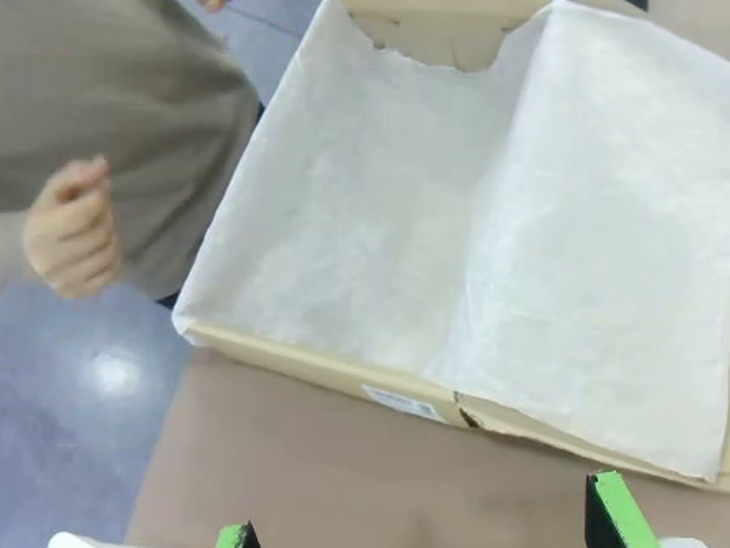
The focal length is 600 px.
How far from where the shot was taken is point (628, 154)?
405mm

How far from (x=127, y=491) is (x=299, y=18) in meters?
1.67

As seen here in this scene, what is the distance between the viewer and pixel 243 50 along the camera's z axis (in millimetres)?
2038

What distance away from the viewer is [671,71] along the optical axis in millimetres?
423

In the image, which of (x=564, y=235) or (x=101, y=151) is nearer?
(x=564, y=235)

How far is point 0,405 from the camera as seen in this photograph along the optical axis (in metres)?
1.93

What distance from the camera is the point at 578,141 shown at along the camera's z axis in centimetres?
39.6

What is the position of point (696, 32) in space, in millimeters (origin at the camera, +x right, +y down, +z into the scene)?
(339, -257, 524)

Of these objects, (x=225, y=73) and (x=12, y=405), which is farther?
(x=12, y=405)

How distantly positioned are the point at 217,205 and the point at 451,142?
313 mm

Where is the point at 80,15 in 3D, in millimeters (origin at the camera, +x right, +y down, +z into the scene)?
(-262, -243, 480)

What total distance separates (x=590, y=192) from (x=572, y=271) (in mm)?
61

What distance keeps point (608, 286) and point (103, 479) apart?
1.74 meters

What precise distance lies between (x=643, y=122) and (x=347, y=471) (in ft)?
1.18

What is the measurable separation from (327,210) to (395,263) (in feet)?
0.30

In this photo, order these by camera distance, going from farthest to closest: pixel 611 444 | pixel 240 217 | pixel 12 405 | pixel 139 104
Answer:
pixel 12 405, pixel 139 104, pixel 240 217, pixel 611 444

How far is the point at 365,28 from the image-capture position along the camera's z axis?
0.55 meters

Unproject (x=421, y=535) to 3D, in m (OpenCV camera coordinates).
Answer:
(0.043, 0.198, 0.425)

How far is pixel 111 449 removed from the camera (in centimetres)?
169.6

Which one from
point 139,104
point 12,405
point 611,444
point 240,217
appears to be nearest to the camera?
point 611,444

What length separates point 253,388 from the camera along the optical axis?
0.52 metres

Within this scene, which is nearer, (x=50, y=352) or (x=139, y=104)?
(x=139, y=104)

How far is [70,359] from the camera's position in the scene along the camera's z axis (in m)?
1.88
